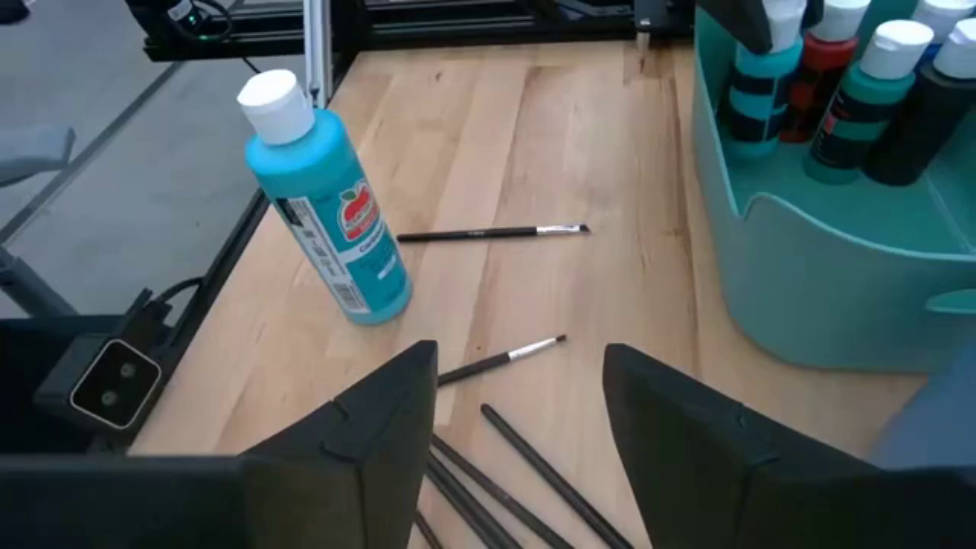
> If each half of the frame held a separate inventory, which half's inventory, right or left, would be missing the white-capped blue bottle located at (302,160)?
Right.
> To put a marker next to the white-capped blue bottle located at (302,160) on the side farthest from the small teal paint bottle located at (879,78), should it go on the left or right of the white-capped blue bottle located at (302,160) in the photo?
Left.
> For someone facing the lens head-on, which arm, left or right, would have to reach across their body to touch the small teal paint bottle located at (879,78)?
Right.
